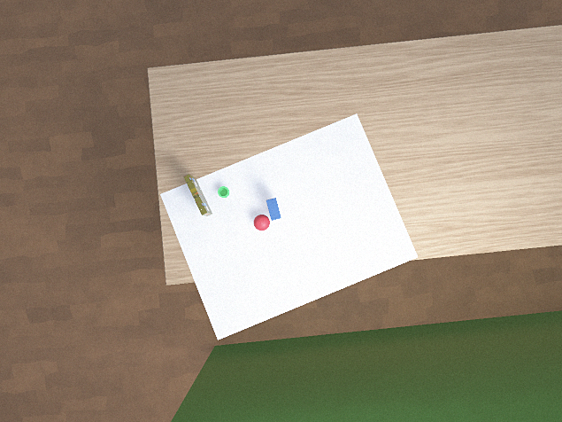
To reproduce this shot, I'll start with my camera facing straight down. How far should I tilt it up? 3 deg
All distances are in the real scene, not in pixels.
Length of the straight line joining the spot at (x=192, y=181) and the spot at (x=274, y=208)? 8 inches
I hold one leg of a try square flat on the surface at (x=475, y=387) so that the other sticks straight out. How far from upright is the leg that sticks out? 90 deg
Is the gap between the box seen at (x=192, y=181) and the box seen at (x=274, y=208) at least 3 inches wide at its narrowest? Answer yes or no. Yes
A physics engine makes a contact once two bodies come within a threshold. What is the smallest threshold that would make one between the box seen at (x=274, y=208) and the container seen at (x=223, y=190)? 4 inches
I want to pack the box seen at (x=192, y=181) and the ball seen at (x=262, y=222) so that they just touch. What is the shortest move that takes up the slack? 4 inches
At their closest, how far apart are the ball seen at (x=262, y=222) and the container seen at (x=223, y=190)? 4 inches
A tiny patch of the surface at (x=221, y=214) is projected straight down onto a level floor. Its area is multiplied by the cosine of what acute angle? 0 deg
